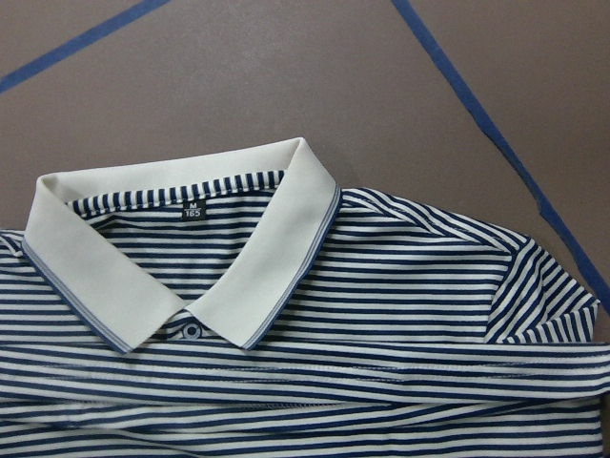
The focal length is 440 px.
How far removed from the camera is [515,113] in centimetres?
29.2

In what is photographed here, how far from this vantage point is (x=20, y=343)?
251 mm

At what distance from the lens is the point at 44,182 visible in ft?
0.864

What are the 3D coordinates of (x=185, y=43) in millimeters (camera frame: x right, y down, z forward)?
(-81, -124, 297)

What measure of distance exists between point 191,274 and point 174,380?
0.059 m

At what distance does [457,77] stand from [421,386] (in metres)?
0.199

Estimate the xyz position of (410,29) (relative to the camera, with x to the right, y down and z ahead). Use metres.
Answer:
(0.071, -0.135, 0.300)

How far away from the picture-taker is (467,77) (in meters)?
0.295

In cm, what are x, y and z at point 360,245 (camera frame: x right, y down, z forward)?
(3.2, 1.1, 25.9)

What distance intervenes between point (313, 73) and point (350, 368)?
188mm

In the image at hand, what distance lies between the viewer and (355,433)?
0.242 meters

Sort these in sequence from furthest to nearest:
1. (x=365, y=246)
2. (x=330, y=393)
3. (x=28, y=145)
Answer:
(x=28, y=145)
(x=365, y=246)
(x=330, y=393)

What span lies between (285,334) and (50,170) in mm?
182

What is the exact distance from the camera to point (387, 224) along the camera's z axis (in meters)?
0.259

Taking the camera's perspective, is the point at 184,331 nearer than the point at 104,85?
Yes

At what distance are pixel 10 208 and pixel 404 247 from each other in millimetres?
246

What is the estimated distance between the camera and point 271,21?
0.984ft

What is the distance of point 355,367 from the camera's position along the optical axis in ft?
0.796

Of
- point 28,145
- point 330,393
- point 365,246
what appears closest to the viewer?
point 330,393

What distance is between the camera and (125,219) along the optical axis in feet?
0.865

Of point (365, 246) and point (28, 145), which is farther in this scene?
point (28, 145)

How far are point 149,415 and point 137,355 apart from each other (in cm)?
3.3

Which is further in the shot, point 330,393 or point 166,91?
point 166,91
